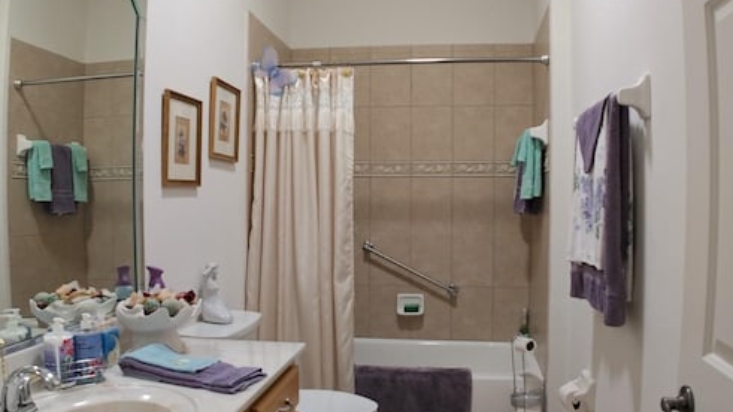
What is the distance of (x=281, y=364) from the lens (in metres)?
1.50

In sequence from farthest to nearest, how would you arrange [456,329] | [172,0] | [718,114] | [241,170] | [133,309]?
[456,329], [241,170], [172,0], [133,309], [718,114]

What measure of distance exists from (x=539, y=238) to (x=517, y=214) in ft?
1.14

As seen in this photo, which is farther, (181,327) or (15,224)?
(181,327)

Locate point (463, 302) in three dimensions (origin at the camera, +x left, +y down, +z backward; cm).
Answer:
(-64, 64, -345)

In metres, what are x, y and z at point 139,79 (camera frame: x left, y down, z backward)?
(0.77, -0.43, -1.84)

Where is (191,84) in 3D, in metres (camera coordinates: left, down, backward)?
(0.71, -0.49, -2.18)

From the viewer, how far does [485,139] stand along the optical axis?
3.43 meters

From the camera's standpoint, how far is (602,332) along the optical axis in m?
1.89

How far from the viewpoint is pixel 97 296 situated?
5.25 ft

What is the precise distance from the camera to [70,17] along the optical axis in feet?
5.09

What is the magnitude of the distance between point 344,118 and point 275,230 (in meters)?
0.68

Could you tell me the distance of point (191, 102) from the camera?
2.16 m

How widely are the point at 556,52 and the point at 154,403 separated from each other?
2.37m

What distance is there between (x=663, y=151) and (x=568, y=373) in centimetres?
153

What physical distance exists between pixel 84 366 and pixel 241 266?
1.38 m

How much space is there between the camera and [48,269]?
57.5 inches

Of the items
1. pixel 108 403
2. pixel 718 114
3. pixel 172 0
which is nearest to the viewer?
pixel 718 114

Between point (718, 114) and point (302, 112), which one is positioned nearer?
point (718, 114)

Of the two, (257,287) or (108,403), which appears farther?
(257,287)

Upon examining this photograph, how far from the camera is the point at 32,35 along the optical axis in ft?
4.60

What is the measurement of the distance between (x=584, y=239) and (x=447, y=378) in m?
1.36

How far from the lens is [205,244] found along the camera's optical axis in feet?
7.60
